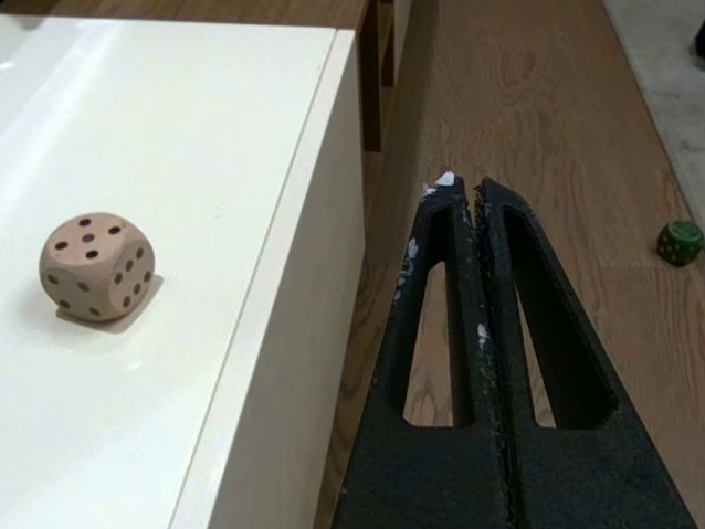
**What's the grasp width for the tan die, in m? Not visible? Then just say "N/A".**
0.062 meters

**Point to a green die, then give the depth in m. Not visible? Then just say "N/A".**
(679, 242), 1.003 meters

